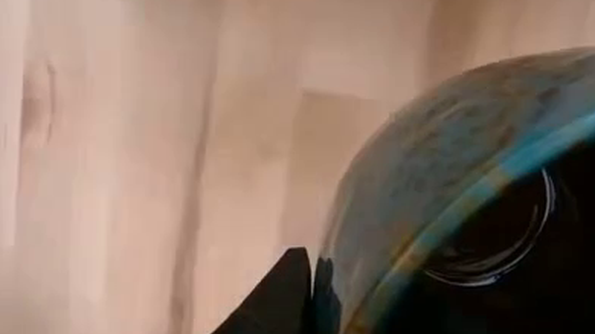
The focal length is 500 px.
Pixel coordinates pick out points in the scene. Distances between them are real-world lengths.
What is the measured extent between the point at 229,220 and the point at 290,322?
0.682ft

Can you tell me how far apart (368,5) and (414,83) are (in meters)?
0.050

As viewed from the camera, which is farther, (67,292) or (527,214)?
(67,292)

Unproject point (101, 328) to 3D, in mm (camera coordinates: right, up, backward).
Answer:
(-110, -91, -272)

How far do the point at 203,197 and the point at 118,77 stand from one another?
0.251ft

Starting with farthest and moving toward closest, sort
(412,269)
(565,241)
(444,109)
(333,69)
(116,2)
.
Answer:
(333,69), (116,2), (565,241), (444,109), (412,269)

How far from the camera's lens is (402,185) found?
79mm

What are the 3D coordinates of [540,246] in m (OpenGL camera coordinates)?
(0.074, -0.024, -0.150)

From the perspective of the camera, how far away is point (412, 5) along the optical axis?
274 millimetres

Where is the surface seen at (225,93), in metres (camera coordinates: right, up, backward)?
(-0.038, 0.038, -0.262)

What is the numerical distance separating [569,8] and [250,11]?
0.185 m

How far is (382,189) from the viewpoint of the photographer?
85mm

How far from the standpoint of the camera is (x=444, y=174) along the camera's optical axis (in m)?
0.071

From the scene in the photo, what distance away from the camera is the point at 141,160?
0.260m

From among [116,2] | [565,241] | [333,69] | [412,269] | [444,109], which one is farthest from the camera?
[333,69]

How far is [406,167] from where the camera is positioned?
0.275 ft

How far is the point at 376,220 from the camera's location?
78 millimetres

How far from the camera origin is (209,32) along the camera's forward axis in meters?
0.256

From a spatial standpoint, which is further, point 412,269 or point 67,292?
point 67,292

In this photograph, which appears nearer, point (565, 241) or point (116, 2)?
point (565, 241)

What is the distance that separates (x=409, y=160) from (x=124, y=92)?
203 millimetres

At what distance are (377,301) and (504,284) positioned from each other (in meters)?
0.101

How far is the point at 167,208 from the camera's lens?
0.267 meters
